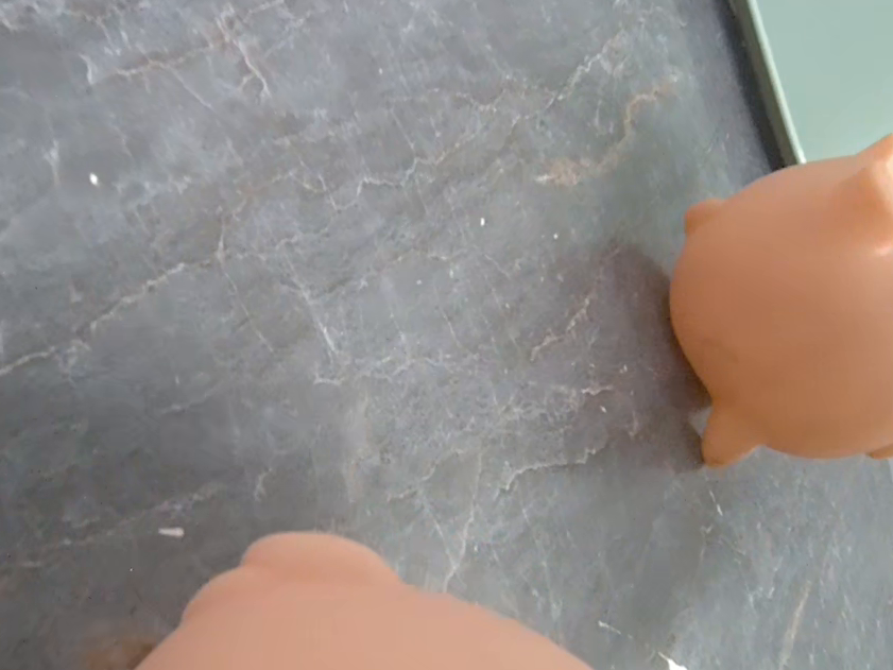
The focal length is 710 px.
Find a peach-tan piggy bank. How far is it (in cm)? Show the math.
Pixel: (821, 294)
Endpoints: (790, 168), (874, 455)
Size in pixels = sqrt((874 - 790)**2 + (455 - 168)**2) = 299 px
Real size ~ 11.2 cm
Distance from the camera = focal length * real size / size in pixels = 710 * 11.2 / 299 = 26.6 cm
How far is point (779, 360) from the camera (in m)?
0.280
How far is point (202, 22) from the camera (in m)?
0.178
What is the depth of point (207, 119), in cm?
17.4
